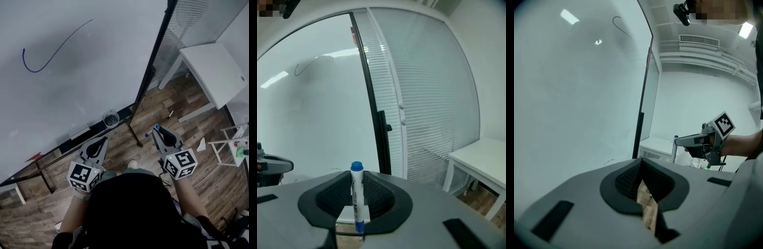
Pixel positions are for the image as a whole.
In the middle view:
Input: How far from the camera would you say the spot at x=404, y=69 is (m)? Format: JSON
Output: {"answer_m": 0.609}
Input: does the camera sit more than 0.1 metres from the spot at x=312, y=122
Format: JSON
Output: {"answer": true}
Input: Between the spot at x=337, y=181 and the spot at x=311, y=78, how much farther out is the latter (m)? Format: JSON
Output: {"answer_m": 0.158}
